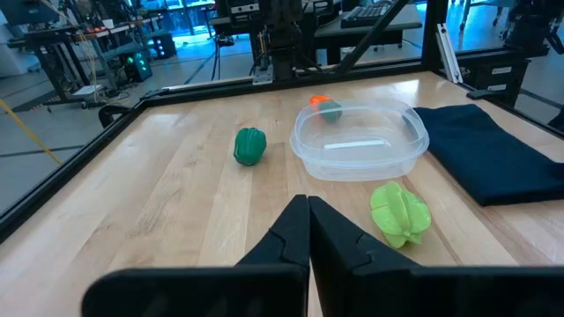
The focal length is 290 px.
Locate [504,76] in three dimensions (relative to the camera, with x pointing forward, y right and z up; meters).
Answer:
(0.688, 0.538, 0.208)

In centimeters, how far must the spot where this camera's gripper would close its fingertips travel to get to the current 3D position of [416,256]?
19.0

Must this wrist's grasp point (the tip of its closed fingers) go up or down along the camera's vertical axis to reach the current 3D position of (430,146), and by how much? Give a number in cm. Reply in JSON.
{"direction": "up", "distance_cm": 3.9}

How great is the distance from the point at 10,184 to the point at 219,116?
2.677 meters

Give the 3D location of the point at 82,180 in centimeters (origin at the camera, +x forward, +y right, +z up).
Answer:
(45.3, -32.3, -3.0)

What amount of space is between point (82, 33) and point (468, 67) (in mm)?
4191

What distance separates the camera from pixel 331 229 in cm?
7.8

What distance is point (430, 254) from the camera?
252 mm

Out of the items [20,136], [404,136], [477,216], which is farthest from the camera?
[20,136]

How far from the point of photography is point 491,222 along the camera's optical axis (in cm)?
27.2

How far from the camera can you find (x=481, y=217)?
0.911 ft

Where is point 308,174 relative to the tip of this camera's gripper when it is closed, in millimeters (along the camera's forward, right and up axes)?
(272, 23, 1)

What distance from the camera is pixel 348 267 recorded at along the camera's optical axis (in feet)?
0.197

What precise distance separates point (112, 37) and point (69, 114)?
1.233 m

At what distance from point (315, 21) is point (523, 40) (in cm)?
63.3

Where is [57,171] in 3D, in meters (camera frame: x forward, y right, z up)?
(0.452, -0.363, -0.016)

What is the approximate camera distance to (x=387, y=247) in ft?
0.219

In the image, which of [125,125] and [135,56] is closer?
[125,125]

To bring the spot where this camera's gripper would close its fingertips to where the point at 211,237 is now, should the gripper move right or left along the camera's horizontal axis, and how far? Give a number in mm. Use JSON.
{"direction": "left", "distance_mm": 89}

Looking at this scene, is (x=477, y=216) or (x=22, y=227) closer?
(x=477, y=216)

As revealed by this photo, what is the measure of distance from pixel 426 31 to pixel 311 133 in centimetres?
45.3

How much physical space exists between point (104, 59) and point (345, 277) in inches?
175.58

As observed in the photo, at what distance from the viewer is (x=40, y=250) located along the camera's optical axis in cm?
32.5

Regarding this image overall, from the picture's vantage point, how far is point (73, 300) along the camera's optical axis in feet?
0.858

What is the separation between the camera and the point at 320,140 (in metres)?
0.437

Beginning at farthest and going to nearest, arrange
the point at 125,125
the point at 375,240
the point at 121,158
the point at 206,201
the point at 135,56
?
1. the point at 135,56
2. the point at 125,125
3. the point at 121,158
4. the point at 206,201
5. the point at 375,240

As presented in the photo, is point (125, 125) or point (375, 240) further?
point (125, 125)
